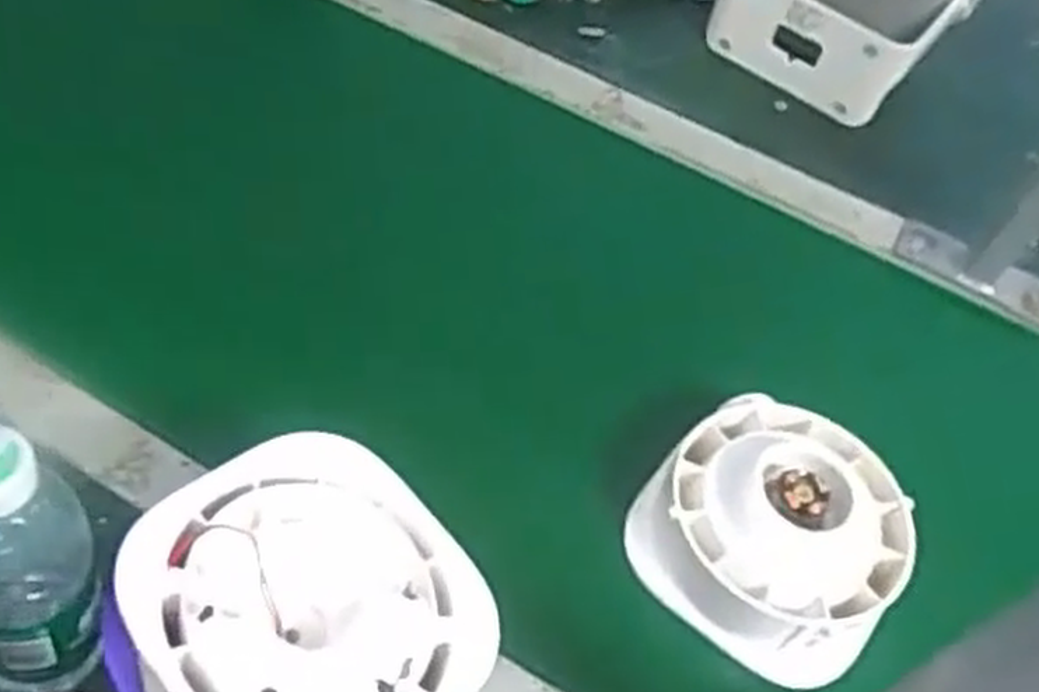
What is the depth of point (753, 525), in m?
0.576
